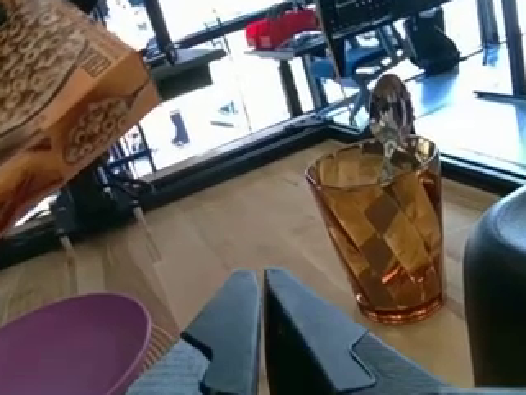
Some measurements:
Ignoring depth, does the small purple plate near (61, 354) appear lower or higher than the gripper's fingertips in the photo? lower
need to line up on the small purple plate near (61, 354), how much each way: left 14.0 centimetres, then down 23.2 centimetres
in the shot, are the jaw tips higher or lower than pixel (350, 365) higher
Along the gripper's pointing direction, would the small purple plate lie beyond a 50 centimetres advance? no
